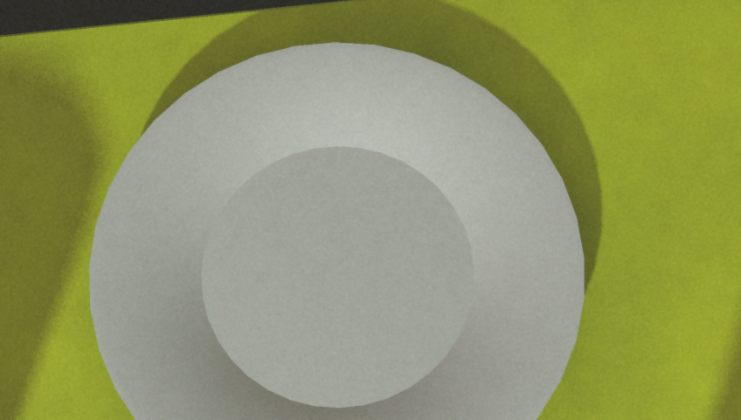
Please tell me the depth of point x=10, y=17 as seen from the camera.
A. 46 cm
B. 163 cm
C. 87 cm
C. 87 cm
How far does the camera sit from point x=135, y=164?
A. 118 cm
B. 70 cm
C. 24 cm
D. 41 cm
D. 41 cm
The plate seen at x=336, y=248 and point x=93, y=2: which of them is farther from the lens?
A. point x=93, y=2
B. the plate seen at x=336, y=248
A. point x=93, y=2
